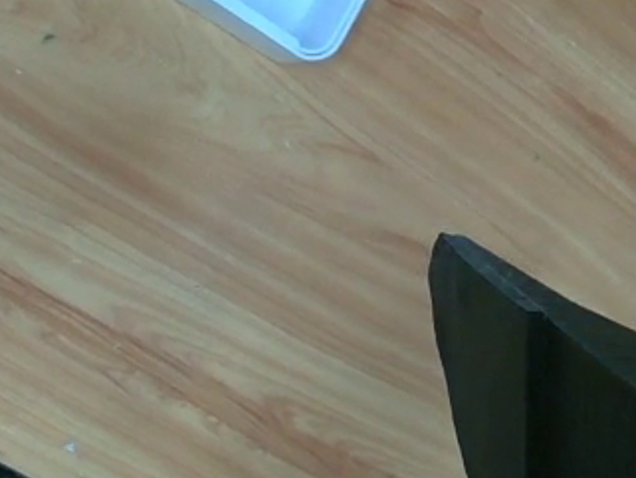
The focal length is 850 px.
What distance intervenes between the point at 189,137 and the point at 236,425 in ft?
0.40

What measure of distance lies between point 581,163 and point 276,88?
145 mm

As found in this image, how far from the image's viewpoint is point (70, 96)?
0.33 metres

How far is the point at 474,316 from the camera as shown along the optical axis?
0.13 m

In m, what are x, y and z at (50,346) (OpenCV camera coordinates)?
(-0.109, 0.043, 0.342)

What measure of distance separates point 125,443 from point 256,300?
0.262 ft

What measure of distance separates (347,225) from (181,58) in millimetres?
100

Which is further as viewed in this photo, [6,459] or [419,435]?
[419,435]

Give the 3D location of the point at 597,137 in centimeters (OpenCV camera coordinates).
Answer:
(12.5, -4.7, 39.7)

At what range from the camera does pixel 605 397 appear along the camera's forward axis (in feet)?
0.29

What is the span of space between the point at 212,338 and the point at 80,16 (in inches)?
5.63

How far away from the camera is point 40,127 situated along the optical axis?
1.075ft

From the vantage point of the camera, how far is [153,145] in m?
0.34

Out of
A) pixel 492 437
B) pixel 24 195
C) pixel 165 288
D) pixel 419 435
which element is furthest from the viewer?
pixel 419 435

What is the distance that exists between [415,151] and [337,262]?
2.30 inches

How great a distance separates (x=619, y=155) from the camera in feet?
1.31

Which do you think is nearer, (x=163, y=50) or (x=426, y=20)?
(x=163, y=50)

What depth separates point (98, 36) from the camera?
12.93 inches

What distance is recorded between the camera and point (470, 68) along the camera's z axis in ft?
1.23

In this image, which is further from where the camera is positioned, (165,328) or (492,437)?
(165,328)

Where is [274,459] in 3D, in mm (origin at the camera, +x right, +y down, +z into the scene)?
(-20, 93, 376)

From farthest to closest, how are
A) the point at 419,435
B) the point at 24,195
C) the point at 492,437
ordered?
the point at 419,435 → the point at 24,195 → the point at 492,437

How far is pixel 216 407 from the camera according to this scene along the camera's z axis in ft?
1.20
